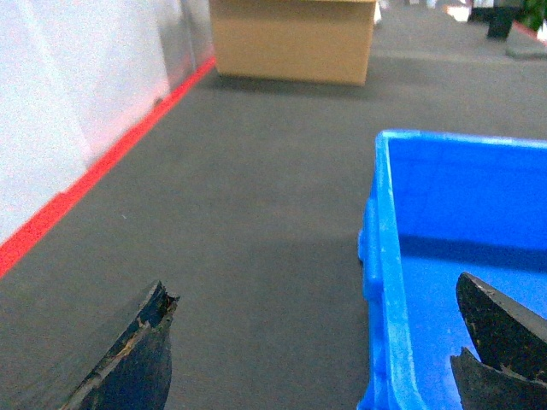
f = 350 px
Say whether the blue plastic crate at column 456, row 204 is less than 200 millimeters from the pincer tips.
no
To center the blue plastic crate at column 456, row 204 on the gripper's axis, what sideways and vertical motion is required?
221 millimeters to the right / 146 millimeters down
